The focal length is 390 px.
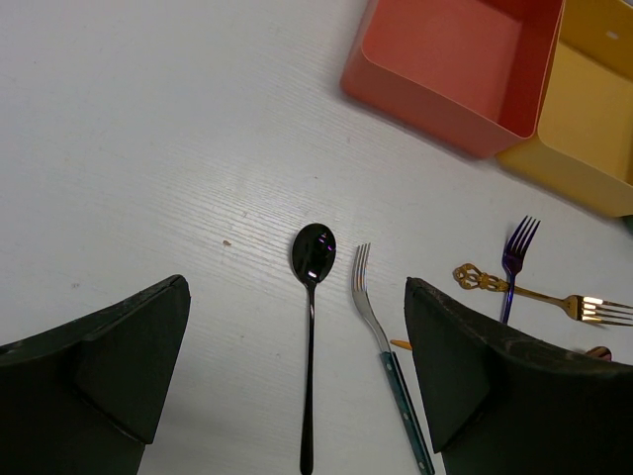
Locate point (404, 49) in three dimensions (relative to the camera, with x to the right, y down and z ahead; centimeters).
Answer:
(10.0, -20.2, 40.8)

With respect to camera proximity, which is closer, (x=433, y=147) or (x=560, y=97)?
(x=433, y=147)

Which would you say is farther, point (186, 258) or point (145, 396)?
point (186, 258)

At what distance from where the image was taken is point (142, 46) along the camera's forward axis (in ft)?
1.112

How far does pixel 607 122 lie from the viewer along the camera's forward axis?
47.0cm

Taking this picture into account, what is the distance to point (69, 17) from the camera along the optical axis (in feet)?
1.072

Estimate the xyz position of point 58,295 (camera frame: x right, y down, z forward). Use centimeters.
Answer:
(-19.2, 4.1, 29.5)

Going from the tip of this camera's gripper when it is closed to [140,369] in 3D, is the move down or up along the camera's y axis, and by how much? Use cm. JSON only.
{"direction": "down", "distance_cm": 1.9}

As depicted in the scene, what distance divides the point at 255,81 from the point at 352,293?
0.707 ft

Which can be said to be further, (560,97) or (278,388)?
(560,97)

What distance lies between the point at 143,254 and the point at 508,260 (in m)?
0.351

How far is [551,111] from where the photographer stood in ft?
1.474

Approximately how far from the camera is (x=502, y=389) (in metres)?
0.072

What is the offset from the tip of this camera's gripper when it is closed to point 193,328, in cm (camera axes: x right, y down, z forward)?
(-8.9, 5.4, 16.6)

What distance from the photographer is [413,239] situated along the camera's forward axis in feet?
1.239

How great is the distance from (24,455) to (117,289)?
257mm

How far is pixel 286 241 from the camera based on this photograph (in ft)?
1.133

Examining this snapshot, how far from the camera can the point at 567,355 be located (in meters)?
0.074

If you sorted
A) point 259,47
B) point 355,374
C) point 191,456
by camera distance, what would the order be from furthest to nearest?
point 259,47 > point 355,374 > point 191,456

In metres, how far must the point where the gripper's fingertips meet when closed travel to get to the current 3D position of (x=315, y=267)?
0.186

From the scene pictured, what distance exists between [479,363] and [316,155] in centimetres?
30.3

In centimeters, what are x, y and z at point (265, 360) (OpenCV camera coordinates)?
(-3.6, 10.0, 32.6)

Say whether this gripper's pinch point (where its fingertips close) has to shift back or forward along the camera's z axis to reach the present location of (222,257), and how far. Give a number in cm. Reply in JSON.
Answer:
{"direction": "forward", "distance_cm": 18.0}

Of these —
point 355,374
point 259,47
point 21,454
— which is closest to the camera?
point 21,454

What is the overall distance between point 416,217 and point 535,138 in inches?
5.19

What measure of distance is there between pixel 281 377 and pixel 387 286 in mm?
126

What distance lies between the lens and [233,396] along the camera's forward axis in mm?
316
